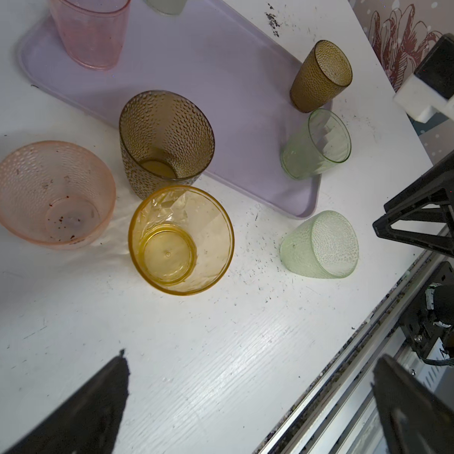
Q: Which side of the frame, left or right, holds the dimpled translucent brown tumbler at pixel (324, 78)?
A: right
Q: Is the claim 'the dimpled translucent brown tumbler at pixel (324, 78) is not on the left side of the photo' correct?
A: yes
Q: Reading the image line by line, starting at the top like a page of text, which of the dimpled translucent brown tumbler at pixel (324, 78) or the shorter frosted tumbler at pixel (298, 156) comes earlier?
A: the dimpled translucent brown tumbler
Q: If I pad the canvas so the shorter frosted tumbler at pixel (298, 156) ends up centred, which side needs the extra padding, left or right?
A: right
